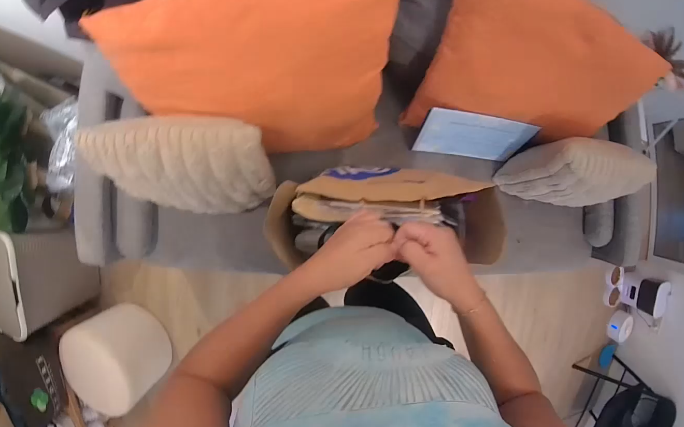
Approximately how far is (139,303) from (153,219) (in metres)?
0.716

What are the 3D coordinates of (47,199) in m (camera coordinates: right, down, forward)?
(-1.447, -0.088, 1.074)

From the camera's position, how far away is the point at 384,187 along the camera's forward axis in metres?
0.482

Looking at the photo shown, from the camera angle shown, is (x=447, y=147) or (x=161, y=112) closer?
(x=161, y=112)

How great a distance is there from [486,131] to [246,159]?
0.549 meters

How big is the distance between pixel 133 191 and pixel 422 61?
740mm

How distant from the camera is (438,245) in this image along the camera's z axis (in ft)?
1.068

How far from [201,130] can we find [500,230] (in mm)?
513

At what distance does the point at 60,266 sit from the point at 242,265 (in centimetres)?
81.5

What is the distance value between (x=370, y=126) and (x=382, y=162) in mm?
110

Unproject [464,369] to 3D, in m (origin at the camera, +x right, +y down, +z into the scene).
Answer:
(0.106, 0.127, 0.229)

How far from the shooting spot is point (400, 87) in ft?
2.629

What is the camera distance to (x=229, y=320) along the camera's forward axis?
0.330m

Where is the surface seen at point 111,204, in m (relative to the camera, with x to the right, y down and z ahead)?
(-0.651, -0.032, 0.736)

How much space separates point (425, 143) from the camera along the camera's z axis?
784 mm

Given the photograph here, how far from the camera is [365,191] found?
46.4 cm

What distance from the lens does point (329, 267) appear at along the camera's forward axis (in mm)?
331

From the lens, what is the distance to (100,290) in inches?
46.51

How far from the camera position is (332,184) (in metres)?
0.485
